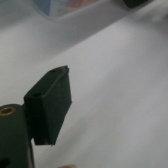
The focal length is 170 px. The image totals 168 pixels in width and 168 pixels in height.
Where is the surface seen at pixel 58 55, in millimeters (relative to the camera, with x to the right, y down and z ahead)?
(-26, -30, 182)

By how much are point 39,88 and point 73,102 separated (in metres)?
0.079

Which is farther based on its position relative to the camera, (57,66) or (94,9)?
(94,9)

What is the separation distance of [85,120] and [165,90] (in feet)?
0.305

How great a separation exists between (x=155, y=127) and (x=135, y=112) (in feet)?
0.077

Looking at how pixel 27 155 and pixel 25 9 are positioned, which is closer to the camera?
pixel 27 155

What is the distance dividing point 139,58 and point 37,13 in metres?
0.131

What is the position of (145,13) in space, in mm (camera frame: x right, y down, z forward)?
(87, -101, 227)

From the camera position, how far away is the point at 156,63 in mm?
188

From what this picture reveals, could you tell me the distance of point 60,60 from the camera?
0.179 meters

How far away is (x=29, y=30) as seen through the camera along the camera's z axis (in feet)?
0.638

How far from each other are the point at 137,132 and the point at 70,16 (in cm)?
15.7

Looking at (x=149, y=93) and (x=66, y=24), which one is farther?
(x=66, y=24)

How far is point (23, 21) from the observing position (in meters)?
0.200

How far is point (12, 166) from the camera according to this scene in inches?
2.01

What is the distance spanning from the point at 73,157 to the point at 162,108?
3.84 inches

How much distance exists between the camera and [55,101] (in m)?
0.087

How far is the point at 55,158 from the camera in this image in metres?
0.137

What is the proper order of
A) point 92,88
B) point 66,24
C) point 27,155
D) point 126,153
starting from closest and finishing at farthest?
1. point 27,155
2. point 126,153
3. point 92,88
4. point 66,24

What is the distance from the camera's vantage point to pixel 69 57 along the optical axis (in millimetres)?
182

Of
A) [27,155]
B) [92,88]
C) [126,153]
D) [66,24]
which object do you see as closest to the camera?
[27,155]

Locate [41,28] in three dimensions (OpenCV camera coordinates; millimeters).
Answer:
(-47, -62, 197)

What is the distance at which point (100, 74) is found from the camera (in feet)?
0.575
